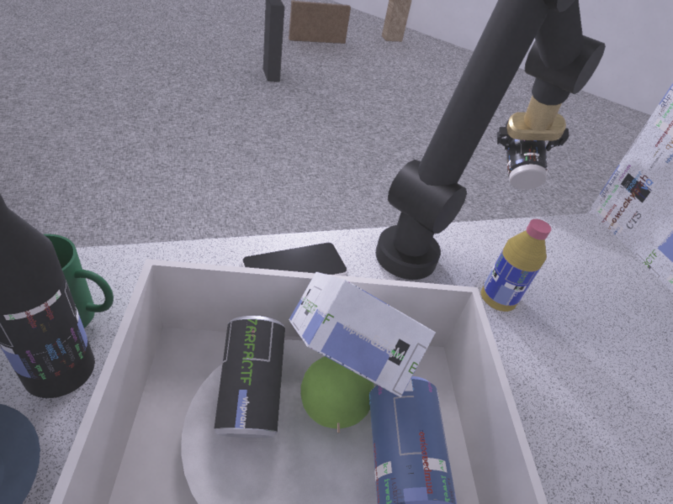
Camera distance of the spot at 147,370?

The camera is 0.551 meters from the spot at 147,370.

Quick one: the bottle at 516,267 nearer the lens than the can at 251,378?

nope

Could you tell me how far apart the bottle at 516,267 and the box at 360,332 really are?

Roughly 0.362 meters.

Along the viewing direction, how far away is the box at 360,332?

The box at 360,332 sits about 0.394 meters away.

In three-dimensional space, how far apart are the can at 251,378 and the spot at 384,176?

I get 1.695 meters.

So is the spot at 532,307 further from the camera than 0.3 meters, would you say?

yep

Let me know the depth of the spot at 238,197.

The camera is 1.820 meters from the spot at 238,197.

